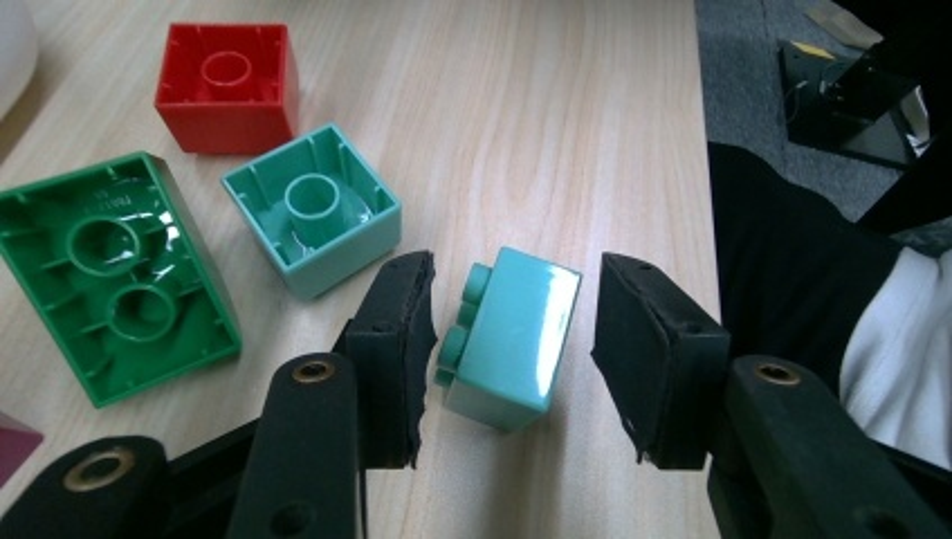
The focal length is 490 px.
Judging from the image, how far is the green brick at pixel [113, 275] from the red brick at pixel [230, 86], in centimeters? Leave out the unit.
5.8

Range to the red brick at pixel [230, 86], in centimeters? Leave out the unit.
13.1

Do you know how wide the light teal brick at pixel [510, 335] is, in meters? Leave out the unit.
0.024

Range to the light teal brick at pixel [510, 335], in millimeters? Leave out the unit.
100

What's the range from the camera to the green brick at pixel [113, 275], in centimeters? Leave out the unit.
10.4

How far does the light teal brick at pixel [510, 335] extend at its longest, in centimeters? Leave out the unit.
4.0

